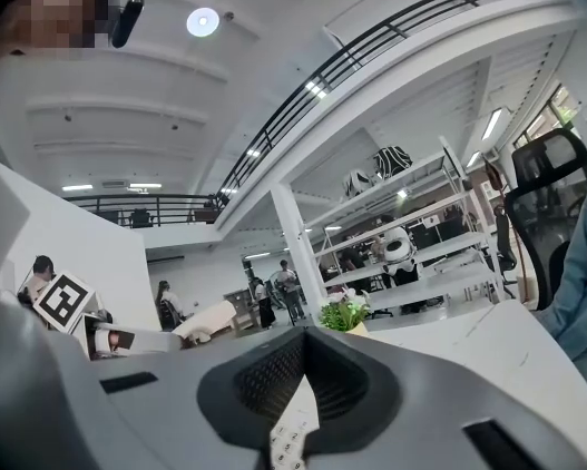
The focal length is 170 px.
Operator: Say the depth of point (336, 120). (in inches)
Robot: 65.8 in.
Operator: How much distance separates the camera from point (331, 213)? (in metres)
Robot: 1.978 m.
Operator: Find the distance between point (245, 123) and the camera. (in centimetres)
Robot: 496.7 cm.
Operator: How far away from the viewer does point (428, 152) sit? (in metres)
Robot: 2.687 m.
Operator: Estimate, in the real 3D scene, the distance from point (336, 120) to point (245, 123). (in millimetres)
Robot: 4586 mm.
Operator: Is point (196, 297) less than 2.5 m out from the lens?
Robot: No.
